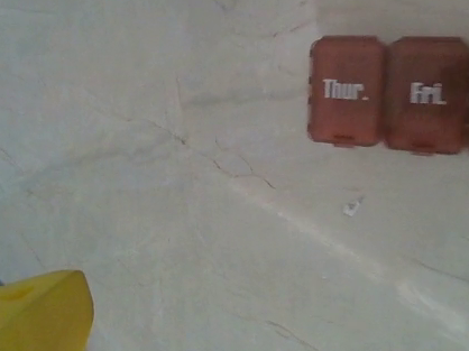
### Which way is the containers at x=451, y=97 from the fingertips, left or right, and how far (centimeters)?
right 5.2

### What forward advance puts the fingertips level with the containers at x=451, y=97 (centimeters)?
6.8

